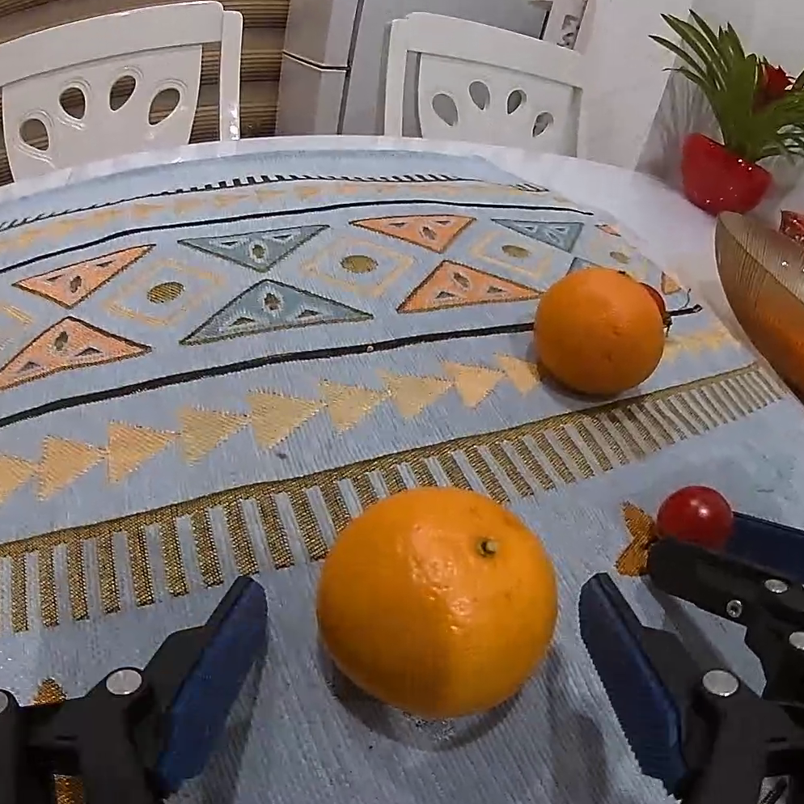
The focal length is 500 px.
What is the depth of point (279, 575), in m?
0.132
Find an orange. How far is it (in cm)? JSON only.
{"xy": [436, 598], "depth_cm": 9.0}
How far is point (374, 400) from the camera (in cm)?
18.5
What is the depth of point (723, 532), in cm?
14.7
